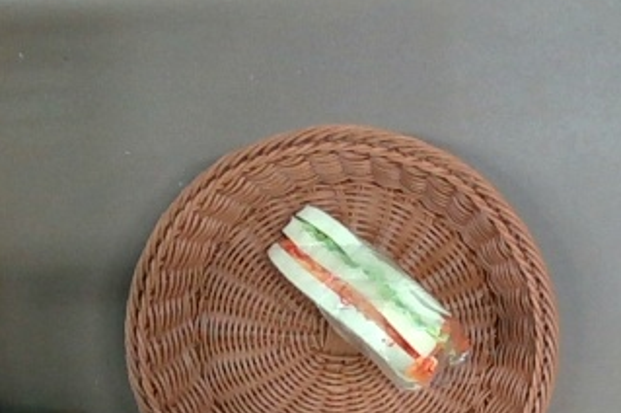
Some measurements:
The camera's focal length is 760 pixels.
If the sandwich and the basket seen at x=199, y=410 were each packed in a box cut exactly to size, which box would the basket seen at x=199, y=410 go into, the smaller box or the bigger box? the bigger box
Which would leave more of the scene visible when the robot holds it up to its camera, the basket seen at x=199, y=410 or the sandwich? the sandwich
